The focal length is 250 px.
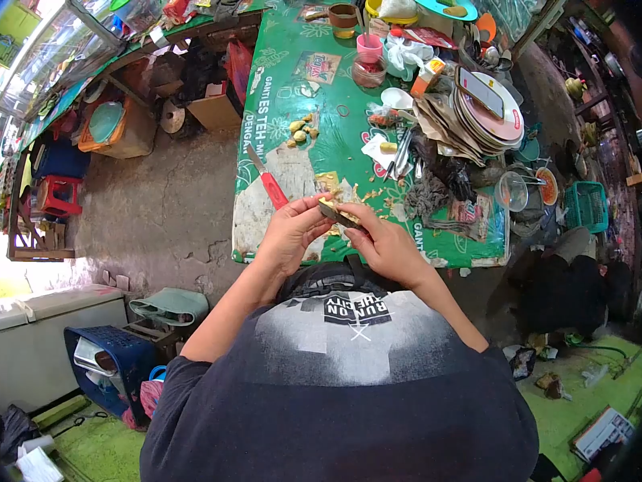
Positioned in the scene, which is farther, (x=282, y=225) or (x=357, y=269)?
(x=357, y=269)

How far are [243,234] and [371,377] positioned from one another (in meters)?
0.447

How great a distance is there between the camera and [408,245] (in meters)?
0.352

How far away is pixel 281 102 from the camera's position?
0.562m

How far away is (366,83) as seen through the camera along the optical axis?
0.548 metres

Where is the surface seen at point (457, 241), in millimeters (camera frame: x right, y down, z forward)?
(335, 2, 540)

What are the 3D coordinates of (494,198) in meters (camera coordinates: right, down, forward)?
(0.465, -0.108, 0.535)

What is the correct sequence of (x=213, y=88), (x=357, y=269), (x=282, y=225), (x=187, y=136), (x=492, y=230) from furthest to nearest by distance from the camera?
1. (x=187, y=136)
2. (x=213, y=88)
3. (x=492, y=230)
4. (x=357, y=269)
5. (x=282, y=225)

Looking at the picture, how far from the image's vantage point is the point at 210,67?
101.4cm

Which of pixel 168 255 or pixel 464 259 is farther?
pixel 168 255

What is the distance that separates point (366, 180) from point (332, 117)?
0.182 m

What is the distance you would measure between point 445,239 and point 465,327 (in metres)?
0.251

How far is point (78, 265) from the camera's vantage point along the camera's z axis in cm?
145.7

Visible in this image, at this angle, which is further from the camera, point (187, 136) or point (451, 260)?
point (187, 136)

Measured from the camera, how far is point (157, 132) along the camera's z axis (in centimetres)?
134.3

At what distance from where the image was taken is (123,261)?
1.409m

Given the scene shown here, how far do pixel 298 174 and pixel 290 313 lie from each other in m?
0.382

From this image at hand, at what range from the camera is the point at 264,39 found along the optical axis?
569mm

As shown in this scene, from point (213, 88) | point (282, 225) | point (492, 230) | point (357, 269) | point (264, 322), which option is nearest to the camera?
point (264, 322)

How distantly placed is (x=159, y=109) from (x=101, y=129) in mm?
423

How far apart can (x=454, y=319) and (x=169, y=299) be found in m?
1.436

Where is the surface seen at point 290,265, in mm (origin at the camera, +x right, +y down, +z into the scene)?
(-44, 35, 359)

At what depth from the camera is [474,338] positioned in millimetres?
339
